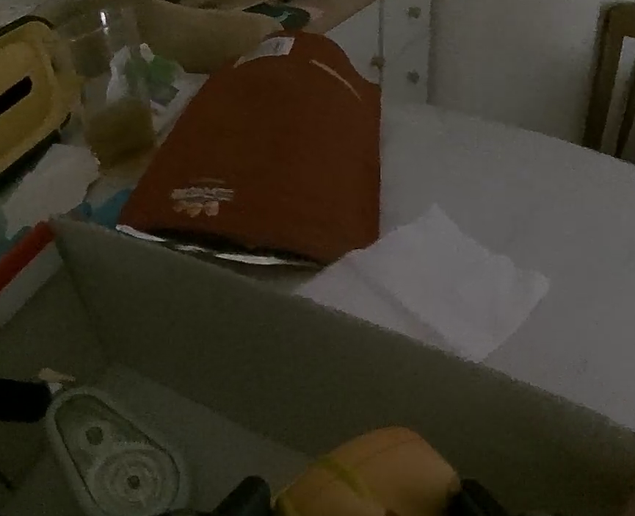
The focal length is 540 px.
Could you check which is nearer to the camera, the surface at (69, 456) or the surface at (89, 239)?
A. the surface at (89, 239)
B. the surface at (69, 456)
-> B. the surface at (69, 456)
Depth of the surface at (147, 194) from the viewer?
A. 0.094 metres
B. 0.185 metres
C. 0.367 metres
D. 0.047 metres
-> C. 0.367 metres
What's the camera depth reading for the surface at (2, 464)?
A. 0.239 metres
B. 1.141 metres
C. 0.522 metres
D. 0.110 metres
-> A. 0.239 metres
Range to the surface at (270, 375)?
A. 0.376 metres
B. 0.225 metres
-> B. 0.225 metres
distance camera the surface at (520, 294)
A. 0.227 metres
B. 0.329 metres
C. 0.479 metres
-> B. 0.329 metres
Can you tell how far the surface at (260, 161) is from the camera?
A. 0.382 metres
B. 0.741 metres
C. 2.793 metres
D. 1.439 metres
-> A. 0.382 metres
